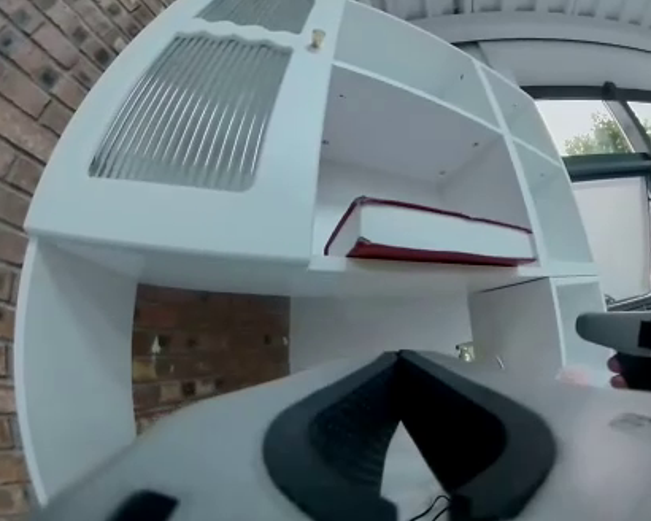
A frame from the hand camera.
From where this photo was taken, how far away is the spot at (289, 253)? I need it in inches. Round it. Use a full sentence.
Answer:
The distance between the lens and the spot at (289, 253) is 8 inches.
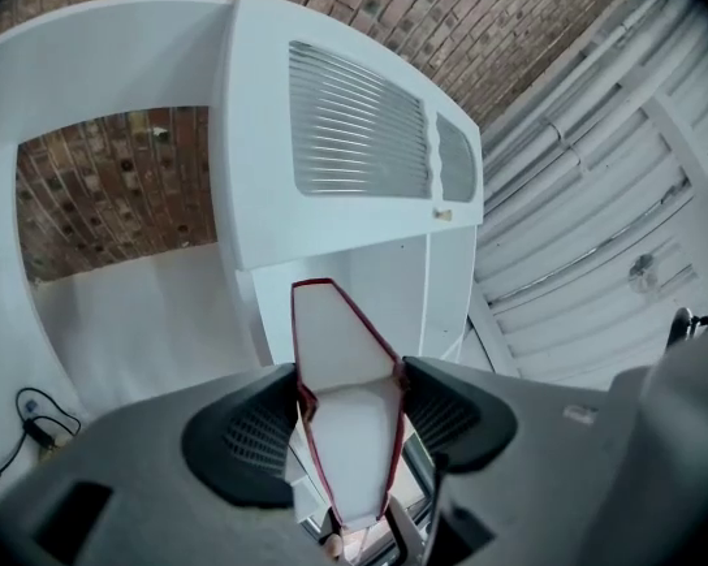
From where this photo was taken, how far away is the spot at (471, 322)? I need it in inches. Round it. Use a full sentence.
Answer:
The distance between the lens and the spot at (471, 322) is 57 inches.
